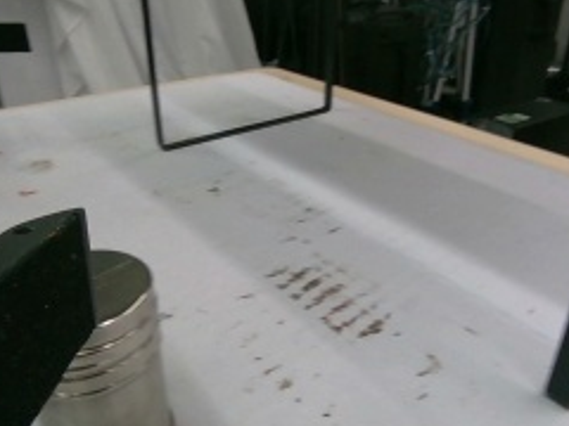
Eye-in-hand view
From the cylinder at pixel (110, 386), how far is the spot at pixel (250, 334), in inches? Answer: Around 4.2 in
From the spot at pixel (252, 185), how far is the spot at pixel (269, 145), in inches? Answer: Around 3.4 in
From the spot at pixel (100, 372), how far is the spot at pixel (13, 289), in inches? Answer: Around 3.2 in
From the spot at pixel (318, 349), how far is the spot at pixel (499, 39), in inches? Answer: Around 96.2 in
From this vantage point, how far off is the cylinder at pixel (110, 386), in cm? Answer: Around 14.7 cm
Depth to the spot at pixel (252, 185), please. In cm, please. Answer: Around 39.7 cm
